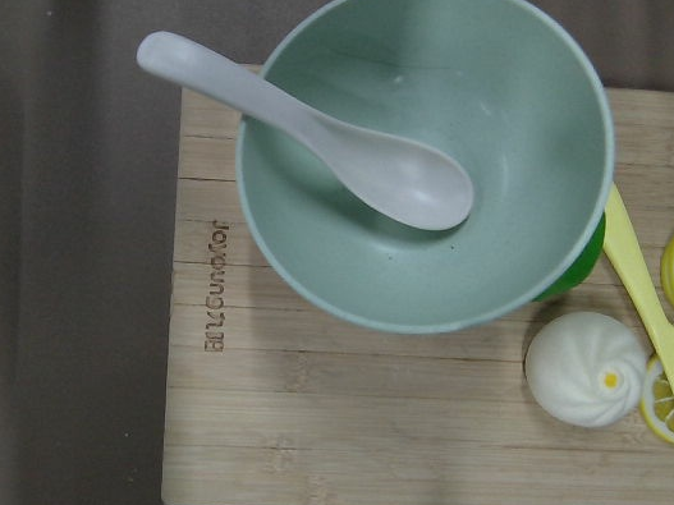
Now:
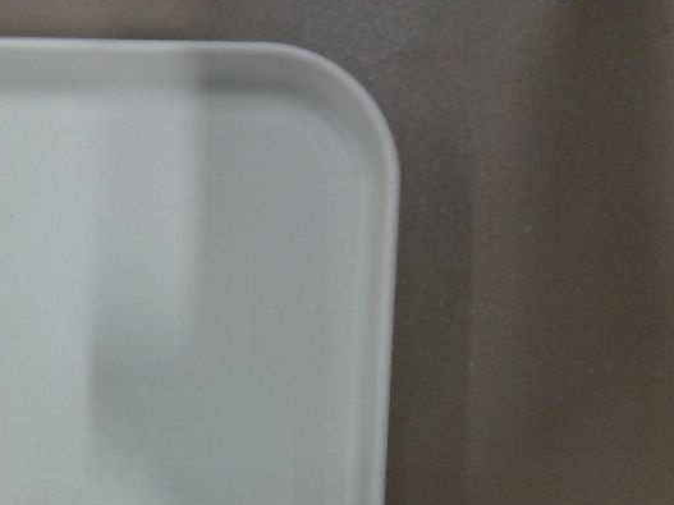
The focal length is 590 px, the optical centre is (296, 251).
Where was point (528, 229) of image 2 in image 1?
[37, 121]
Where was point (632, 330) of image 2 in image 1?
[84, 166]
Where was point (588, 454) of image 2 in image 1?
[66, 222]
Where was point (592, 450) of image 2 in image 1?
[67, 221]
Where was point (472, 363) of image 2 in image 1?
[12, 184]
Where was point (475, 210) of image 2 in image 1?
[12, 113]
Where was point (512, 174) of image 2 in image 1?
[29, 96]
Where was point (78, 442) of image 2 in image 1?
out of view
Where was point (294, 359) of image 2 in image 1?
out of view
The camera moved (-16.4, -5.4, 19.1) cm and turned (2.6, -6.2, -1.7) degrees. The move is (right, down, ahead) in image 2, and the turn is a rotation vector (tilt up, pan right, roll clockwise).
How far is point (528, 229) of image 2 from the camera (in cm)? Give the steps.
In image 1: (37, 121)
Lens distortion: small
Corrected for the turn = (37, 121) rotated by (-2.6, 6.2, 1.7) degrees = (115, 147)
Parallax in x = 115 - 528 = -413 px
Pixels from centre = 115 - 296 = -181 px
Depth = (focal length * move right - pixels from centre * move ahead) / parallax = (590 * (-16.4) - (-181) * 19.1) / (-413) = (-9676 - (-3457.1)) / (-413) = -6218.9 / (-413) = 15.1 cm
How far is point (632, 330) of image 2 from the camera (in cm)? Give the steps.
In image 1: (84, 166)
Lens distortion: small
Corrected for the turn = (84, 166) rotated by (-2.6, 6.2, 1.7) degrees = (157, 190)
Parallax in x = 157 - 632 = -475 px
Pixels from centre = 157 - 296 = -139 px
Depth = (focal length * move right - pixels from centre * move ahead) / parallax = (590 * (-16.4) - (-139) * 19.1) / (-475) = (-9676 - (-2654.9)) / (-475) = -7021.1 / (-475) = 14.8 cm
